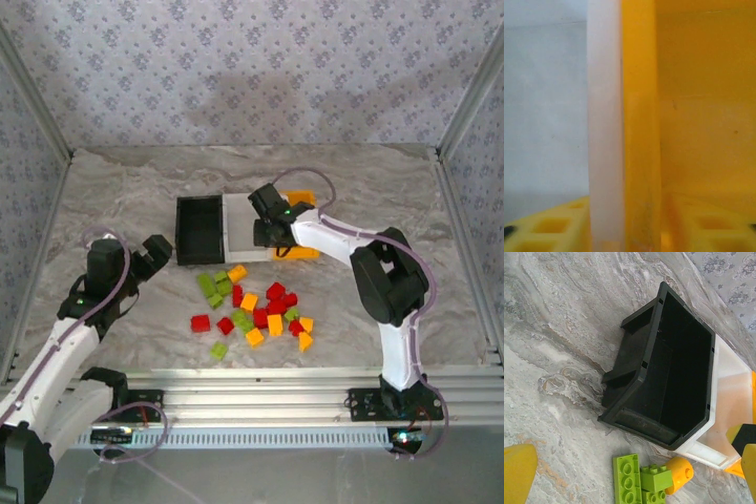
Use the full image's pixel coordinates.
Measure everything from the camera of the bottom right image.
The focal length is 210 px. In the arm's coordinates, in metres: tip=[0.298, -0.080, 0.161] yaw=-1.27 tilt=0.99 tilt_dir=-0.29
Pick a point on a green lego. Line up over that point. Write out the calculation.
Green lego: at (627, 480)
Spot straight below the gripper: (541, 450)
Offset right in the picture ~ 0.101 m
Offset up in the picture ~ -0.035 m
Picture right, in the arm's axes = (cos(yaw), sin(yaw)) = (cos(-1.27), sin(-1.27)) = (0.296, -0.955)
Picture up, in the arm's axes = (-sin(yaw), cos(yaw)) = (0.955, 0.296)
Move = offset right * picture right + offset up * picture up = 0.101 * (0.296, -0.955) + (-0.035) * (0.955, 0.296) = (-0.004, -0.107) m
Goal = tip + move = (0.298, -0.080) + (-0.004, -0.107) = (0.294, -0.187) m
Length of the move = sqrt((-0.004)**2 + (-0.107)**2) = 0.107 m
Lined up before the move (within 0.02 m)? 0.107 >= 0.02, so no
